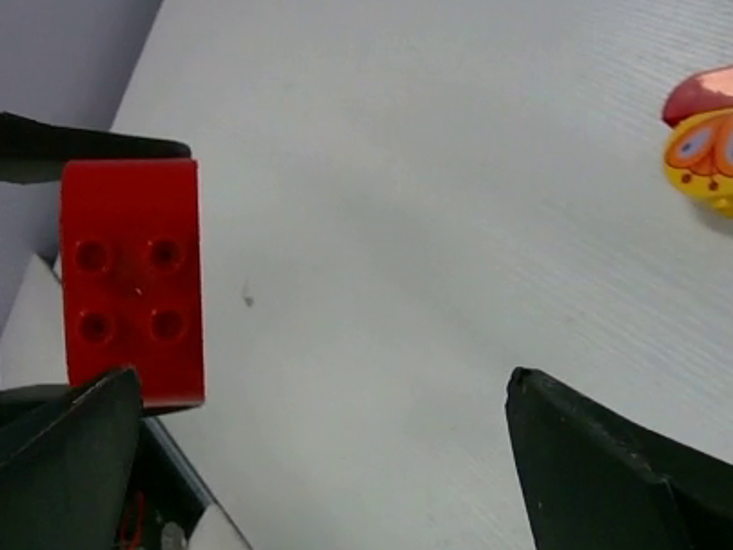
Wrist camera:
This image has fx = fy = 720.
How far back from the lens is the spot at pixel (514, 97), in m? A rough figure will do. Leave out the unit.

0.42

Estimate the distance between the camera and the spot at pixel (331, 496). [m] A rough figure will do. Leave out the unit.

0.46

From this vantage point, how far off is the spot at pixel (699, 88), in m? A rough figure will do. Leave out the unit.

0.32

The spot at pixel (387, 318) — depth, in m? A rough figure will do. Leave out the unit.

0.45

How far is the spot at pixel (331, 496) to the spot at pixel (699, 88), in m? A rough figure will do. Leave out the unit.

0.31

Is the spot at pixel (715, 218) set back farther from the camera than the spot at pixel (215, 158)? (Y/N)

N

